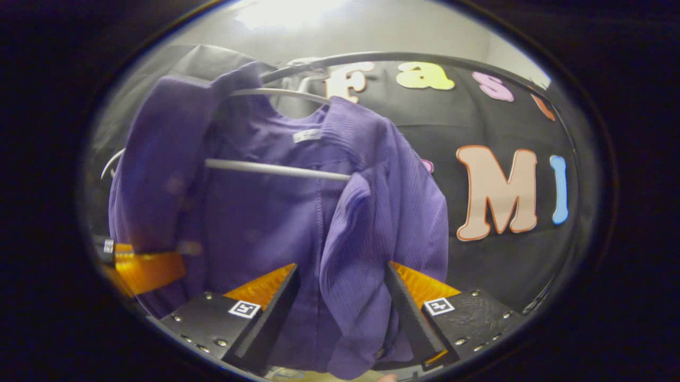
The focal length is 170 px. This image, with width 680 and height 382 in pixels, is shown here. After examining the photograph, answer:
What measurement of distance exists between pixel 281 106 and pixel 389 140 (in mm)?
727

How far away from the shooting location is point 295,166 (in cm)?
15.9

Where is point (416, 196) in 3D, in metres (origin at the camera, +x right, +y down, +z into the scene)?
(0.085, 0.001, 0.176)

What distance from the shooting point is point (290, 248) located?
137 millimetres

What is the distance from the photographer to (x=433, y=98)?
0.451 metres

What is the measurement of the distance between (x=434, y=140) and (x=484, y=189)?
221 millimetres

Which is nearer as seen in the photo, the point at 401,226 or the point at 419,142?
the point at 401,226

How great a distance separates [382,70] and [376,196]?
77.9 cm

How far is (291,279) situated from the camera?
4.31 inches

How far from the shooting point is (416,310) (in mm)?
63

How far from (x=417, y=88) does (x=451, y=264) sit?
0.707 metres

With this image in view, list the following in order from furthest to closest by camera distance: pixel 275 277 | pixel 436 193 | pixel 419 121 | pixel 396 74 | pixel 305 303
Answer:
pixel 396 74 → pixel 419 121 → pixel 436 193 → pixel 305 303 → pixel 275 277

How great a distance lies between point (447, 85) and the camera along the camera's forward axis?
435 mm

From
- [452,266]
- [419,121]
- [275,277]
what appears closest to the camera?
[275,277]

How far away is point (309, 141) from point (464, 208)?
1.454 ft

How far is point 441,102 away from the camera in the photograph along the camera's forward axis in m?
0.435

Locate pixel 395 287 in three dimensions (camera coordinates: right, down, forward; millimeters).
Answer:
(40, 77, 103)

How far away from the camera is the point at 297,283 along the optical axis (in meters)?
0.120

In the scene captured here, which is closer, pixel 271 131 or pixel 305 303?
pixel 305 303

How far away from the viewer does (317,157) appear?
0.164 metres

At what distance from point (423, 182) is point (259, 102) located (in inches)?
8.76

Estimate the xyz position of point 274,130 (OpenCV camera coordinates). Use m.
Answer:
(-0.072, -0.080, 0.160)

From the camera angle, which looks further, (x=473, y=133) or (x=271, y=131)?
(x=473, y=133)
